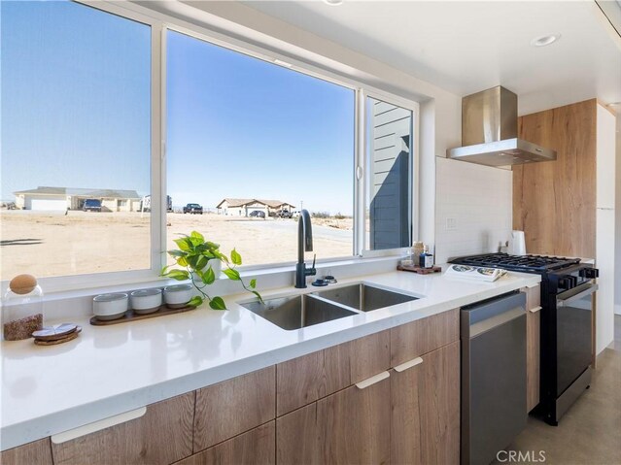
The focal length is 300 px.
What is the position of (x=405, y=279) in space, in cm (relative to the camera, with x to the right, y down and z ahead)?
(60, 30, 193)

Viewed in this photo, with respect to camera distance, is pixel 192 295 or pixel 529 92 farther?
pixel 529 92

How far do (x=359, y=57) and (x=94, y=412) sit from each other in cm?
220

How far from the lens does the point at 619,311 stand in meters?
3.88

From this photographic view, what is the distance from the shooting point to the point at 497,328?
159cm

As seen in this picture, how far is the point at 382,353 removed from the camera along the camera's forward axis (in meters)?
1.18

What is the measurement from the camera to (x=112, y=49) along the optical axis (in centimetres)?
136

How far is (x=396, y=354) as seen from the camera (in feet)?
4.02

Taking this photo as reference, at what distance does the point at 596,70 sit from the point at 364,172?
1.79 metres

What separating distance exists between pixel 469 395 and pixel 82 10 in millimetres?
2458

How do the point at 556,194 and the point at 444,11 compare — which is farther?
the point at 556,194

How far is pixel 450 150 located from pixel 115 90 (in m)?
2.34

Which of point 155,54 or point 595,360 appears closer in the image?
point 155,54

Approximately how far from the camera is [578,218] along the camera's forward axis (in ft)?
8.84

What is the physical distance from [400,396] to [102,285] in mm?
1337

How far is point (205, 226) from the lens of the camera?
1.65 m

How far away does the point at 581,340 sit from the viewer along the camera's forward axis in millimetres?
2158

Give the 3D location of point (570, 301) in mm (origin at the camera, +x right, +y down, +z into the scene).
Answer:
(1740, 461, 2033)

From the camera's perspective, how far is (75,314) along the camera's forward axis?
3.86 ft

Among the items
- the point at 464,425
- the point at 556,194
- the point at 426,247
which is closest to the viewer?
the point at 464,425

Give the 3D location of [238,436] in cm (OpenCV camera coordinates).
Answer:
(-20, 56, 84)

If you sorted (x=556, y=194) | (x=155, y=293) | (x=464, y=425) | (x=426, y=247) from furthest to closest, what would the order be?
(x=556, y=194) → (x=426, y=247) → (x=464, y=425) → (x=155, y=293)

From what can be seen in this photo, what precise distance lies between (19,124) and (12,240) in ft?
1.47
